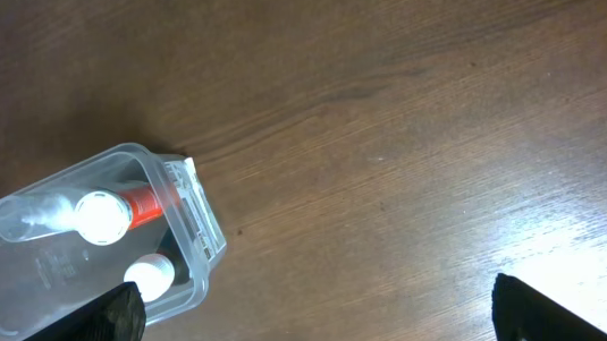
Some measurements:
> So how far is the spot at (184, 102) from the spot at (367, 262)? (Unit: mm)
237 millimeters
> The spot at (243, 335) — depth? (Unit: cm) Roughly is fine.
38 centimeters
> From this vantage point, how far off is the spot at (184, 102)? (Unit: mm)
360 millimeters
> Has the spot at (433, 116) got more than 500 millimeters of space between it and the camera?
Nope
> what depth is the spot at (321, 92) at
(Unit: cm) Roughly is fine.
35 centimeters
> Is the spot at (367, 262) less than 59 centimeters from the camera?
Yep
